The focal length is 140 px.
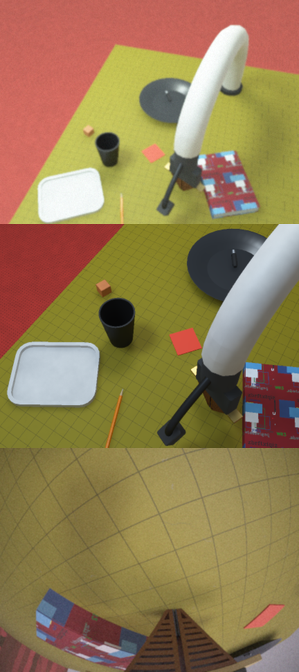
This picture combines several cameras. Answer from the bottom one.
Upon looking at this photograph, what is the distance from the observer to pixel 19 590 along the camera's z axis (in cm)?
11.2

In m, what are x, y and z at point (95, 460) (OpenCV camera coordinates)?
(-0.026, -0.048, 0.049)

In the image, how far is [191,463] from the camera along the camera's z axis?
1.98 inches

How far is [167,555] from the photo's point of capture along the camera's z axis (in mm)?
80

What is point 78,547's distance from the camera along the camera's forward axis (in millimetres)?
78

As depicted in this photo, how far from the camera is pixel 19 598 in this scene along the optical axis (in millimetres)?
125

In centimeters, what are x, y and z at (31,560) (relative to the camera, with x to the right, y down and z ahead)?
(-10.1, 0.1, 8.5)

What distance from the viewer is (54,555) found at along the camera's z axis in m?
0.082

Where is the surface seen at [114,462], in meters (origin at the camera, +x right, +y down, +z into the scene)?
(-0.017, -0.045, 0.051)

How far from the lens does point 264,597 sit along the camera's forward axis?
107mm

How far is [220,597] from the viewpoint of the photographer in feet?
0.338

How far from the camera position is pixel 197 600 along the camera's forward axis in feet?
0.342
